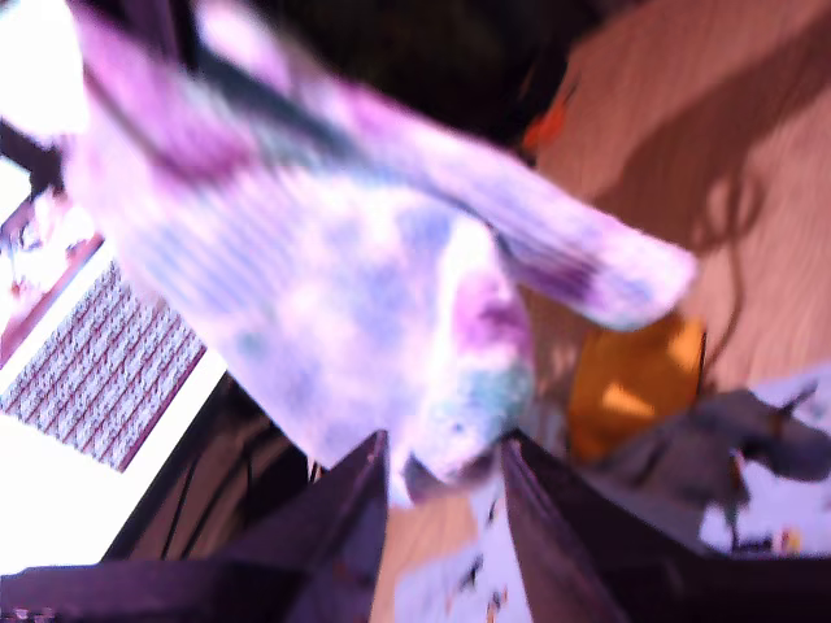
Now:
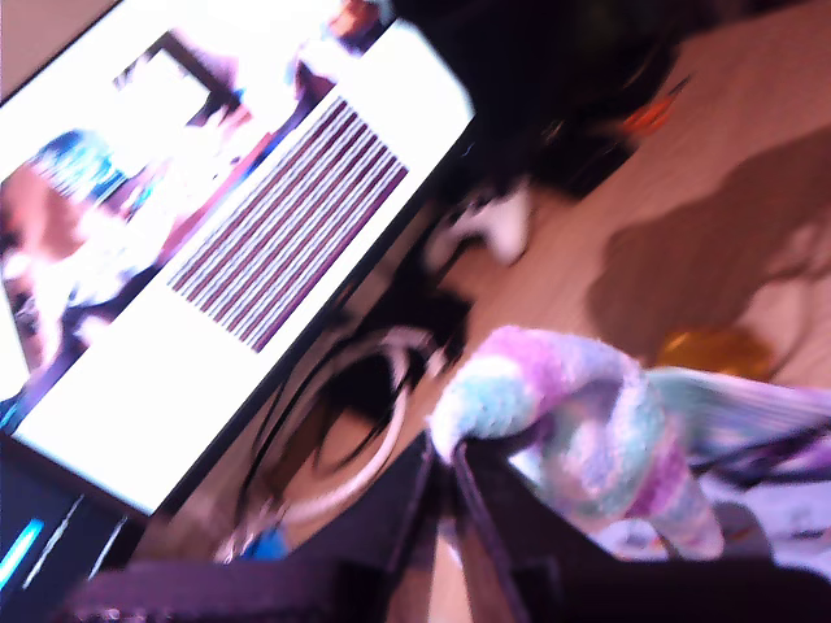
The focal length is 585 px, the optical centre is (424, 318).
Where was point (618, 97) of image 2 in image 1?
[512, 115]
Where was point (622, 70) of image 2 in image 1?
[511, 88]
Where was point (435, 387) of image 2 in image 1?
hidden
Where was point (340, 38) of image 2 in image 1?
hidden
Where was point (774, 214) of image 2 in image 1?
[683, 182]
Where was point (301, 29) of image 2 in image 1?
hidden
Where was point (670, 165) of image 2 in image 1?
[572, 165]
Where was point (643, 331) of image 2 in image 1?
[563, 345]
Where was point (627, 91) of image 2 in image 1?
[519, 106]
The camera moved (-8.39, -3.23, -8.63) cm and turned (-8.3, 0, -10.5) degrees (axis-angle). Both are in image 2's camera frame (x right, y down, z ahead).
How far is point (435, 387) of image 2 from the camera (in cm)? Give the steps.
In image 1: hidden, so can't triangulate
Estimated depth ≈ 59.7 cm
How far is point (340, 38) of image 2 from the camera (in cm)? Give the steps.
In image 1: hidden, so can't triangulate
Estimated depth ≈ 58.3 cm
